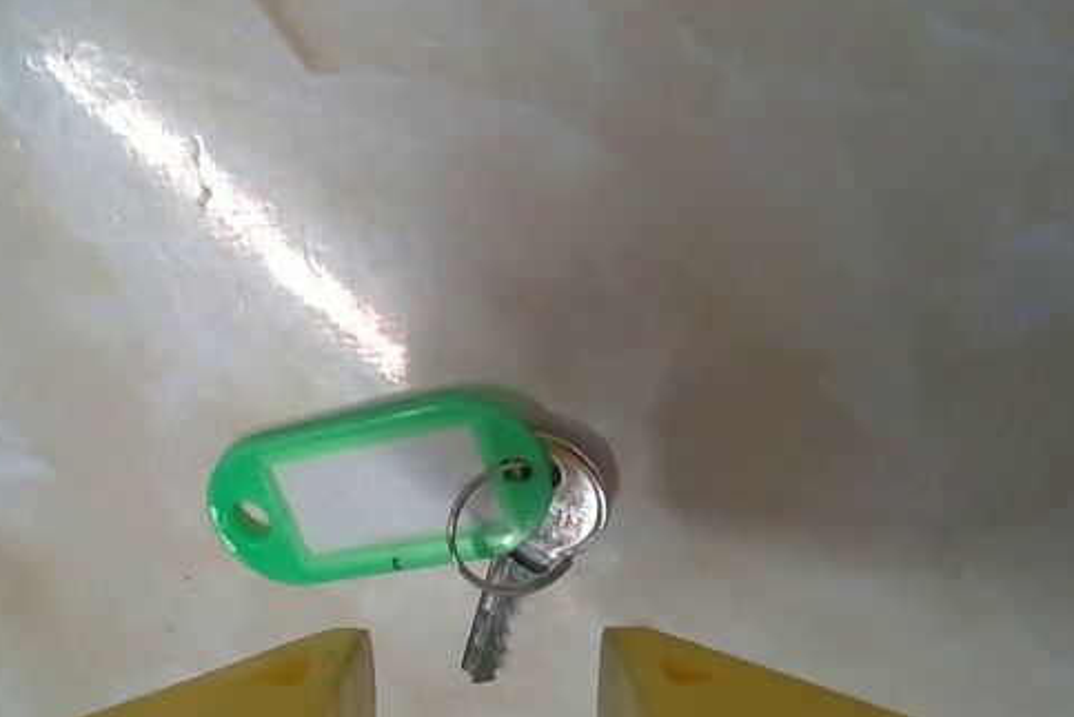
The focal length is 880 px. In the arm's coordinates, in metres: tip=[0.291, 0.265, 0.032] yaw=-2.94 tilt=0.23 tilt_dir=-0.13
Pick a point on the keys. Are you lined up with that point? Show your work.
Keys: at (515, 556)
Going straight down, the gripper lands at: (522, 557)
Error right in the image: about -0.001 m
Error up in the image: about -0.001 m
Image right, in the arm's axes = (cos(yaw), sin(yaw)) = (cos(-2.94), sin(-2.94)) = (-0.980, -0.200)
Image up, in the arm's axes = (-sin(yaw), cos(yaw)) = (0.200, -0.980)
Move = error right * image right + error up * image up = -0.001 * (-0.980, -0.200) + (-0.001) * (0.200, -0.980) = (0.001, 0.001) m
Target = tip + move = (0.291, 0.265) + (0.001, 0.001) = (0.292, 0.266) m
Distance to move = sqrt(0.001^2 + 0.001^2) = 0.001 m
Lined up (within 0.02 m)? 0.001 < 0.02, so yes
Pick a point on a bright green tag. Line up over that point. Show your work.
Bright green tag: at (360, 493)
Going straight down, the gripper lands at: (522, 557)
Error right in the image: about -0.022 m
Error up in the image: about 0.006 m
Image right, in the arm's axes = (cos(yaw), sin(yaw)) = (cos(-2.94), sin(-2.94)) = (-0.980, -0.200)
Image up, in the arm's axes = (-sin(yaw), cos(yaw)) = (0.200, -0.980)
Move = error right * image right + error up * image up = -0.022 * (-0.980, -0.200) + 0.006 * (0.200, -0.980) = (0.023, -0.001) m
Target = tip + move = (0.291, 0.265) + (0.023, -0.001) = (0.314, 0.264) m
Distance to move = sqrt(0.023^2 + (-0.001)^2) = 0.023 m
Lined up before moving (within 0.02 m)? 0.023 >= 0.02, so no
